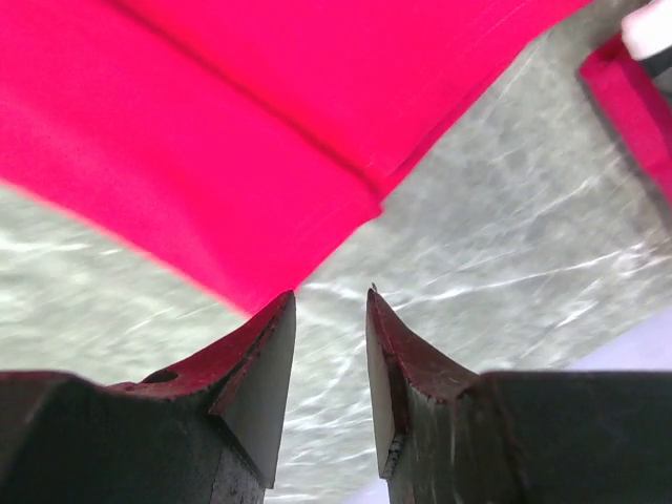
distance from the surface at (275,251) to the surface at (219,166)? About 5.5 cm.
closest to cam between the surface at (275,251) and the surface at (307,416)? The surface at (275,251).
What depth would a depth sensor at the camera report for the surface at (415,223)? About 22.3 cm.
